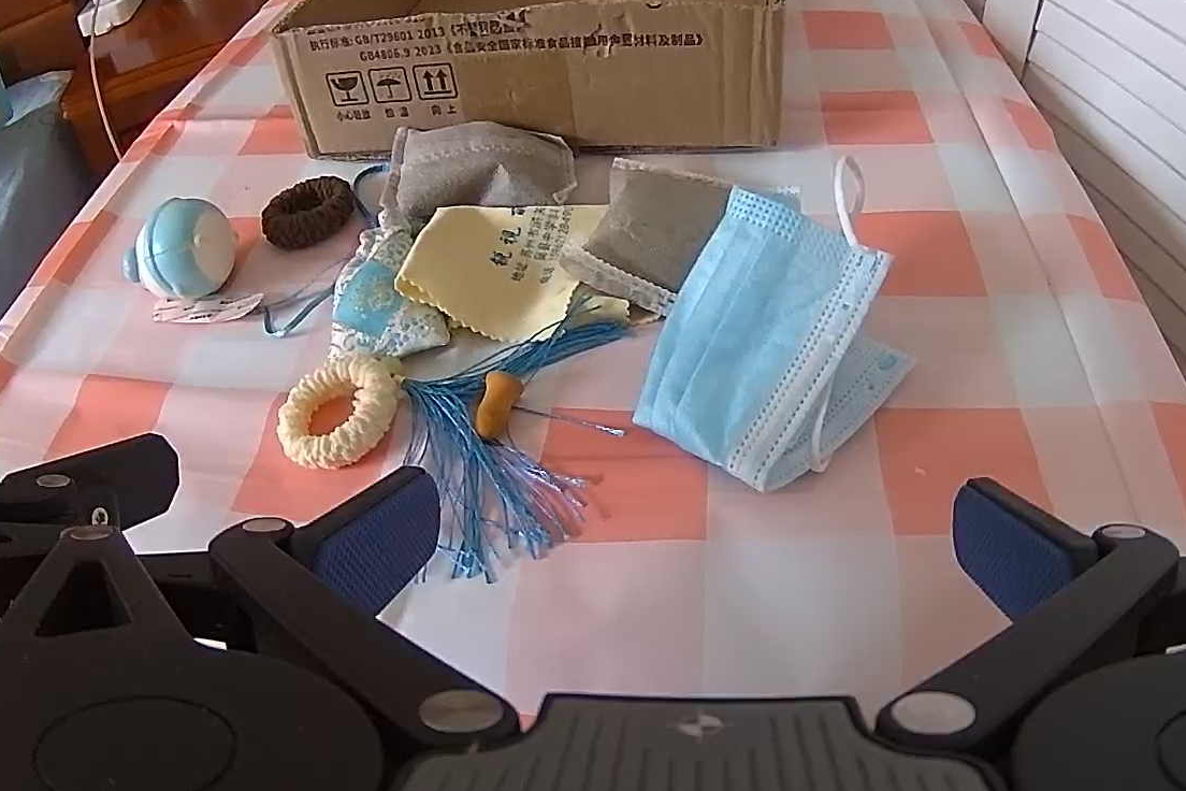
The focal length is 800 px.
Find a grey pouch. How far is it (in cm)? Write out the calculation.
Position in the image: (460, 166)
Endpoints: (385, 181), (574, 165)
Apparent size = √((574 - 385)² + (181 - 165)²) = 190 px
Real size ≈ 9.0 cm
Depth = focal length · real size / apparent size = 800 · 9.0 / 190 = 37.9 cm
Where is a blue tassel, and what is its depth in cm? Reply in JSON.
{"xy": [508, 505], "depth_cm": 24.5}
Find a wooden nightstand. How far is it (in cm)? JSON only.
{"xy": [156, 54], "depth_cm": 65.9}
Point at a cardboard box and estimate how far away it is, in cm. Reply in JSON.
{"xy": [604, 20], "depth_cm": 34.1}
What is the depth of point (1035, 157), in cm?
39.1
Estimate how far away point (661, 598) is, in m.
0.221
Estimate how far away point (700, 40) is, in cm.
34.6
